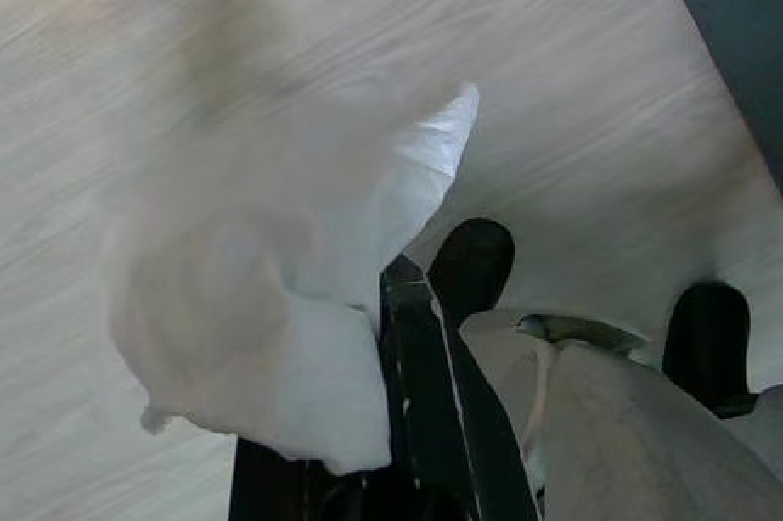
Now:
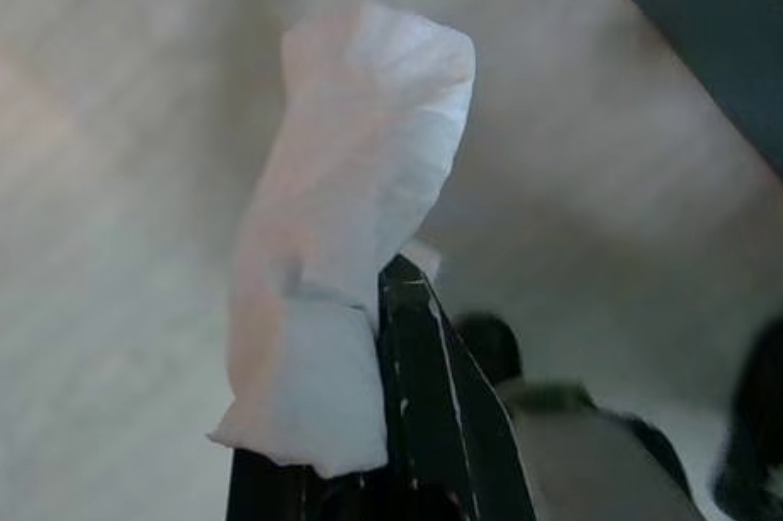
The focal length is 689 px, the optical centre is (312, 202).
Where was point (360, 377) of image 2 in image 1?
on the gripper
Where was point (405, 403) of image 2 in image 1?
on the gripper
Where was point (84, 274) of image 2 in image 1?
[49, 122]
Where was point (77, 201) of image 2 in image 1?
[55, 46]
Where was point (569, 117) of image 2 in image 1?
[555, 48]
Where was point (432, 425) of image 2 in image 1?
on the gripper
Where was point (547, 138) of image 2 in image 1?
[531, 64]
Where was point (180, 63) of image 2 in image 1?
out of view
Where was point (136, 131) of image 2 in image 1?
out of view
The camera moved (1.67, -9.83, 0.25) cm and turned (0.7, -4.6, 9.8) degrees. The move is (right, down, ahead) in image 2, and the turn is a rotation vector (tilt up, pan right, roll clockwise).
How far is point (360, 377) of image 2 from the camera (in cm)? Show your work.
Same point in image 1: it moves with the camera, so can't triangulate
Depth ≈ 7.0 cm
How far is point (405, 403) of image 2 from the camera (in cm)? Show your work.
Same point in image 1: it moves with the camera, so can't triangulate
Depth ≈ 6.8 cm
